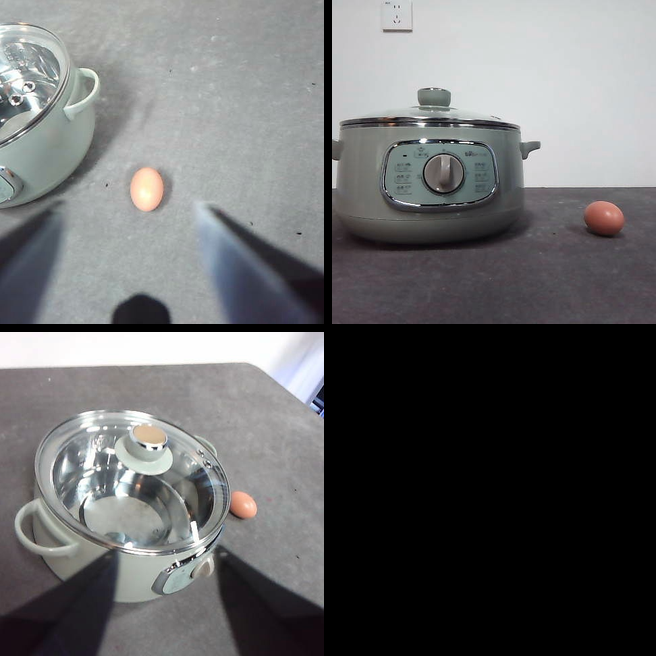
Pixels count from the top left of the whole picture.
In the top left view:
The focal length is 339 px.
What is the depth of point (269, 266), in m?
0.084
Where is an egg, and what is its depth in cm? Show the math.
Pixel: (148, 187)
Edges: (147, 167), (147, 211)
Size in the image = 211 − 167 = 44 px
Physical size ≈ 5.6 cm
Distance = focal length × physical size / size in the image = 339 × 5.6 / 44 = 43.1 cm
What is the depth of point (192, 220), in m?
0.421
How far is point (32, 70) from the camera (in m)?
0.503
